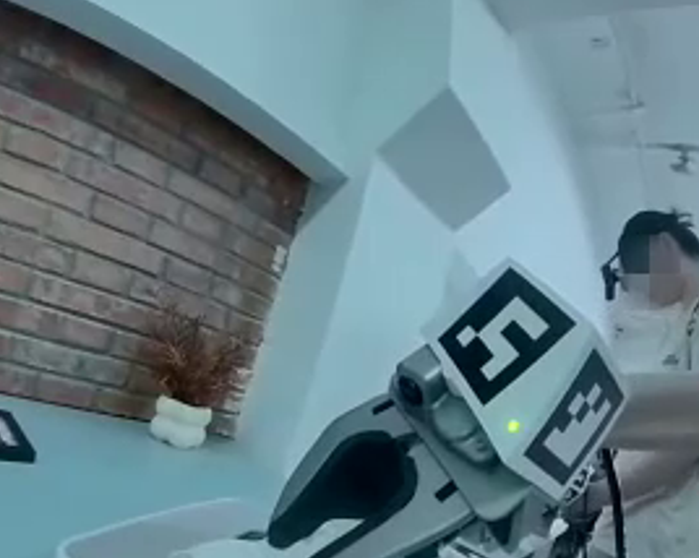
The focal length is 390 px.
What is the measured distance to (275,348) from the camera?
35.61 inches

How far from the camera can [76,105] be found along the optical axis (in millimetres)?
610

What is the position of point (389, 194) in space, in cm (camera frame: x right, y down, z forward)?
(9.7, -20.0, 99.9)

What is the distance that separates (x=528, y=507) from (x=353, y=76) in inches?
40.15

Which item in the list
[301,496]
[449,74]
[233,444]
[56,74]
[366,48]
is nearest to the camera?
[301,496]

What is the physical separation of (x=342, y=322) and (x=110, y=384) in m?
0.503

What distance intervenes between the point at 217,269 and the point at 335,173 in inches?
14.05

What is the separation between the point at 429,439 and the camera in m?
0.205

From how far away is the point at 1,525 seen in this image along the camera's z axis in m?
0.172

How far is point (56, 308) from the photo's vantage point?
0.566 m

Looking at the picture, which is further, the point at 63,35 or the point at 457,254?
the point at 457,254

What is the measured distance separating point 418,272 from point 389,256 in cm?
12.8

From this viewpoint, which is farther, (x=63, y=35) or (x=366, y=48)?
(x=366, y=48)

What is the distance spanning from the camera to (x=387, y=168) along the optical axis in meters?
0.992

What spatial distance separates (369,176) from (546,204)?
164.8cm

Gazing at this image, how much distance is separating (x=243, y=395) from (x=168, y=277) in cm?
34.4

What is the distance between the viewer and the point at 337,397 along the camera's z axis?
860 millimetres

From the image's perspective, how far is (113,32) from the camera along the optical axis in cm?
58.6

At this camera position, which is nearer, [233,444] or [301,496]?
[301,496]

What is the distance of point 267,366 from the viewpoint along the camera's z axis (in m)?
0.896

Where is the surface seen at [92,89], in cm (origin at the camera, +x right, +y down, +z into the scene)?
(-43.9, -38.7, 63.3)

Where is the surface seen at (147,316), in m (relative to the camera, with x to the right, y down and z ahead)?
(-0.390, 0.062, 0.708)

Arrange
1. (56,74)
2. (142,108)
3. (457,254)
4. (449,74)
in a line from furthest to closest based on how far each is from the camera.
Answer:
(457,254) → (449,74) → (142,108) → (56,74)
